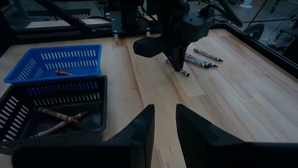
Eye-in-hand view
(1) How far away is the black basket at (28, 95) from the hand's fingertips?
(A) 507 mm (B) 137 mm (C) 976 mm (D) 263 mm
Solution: D
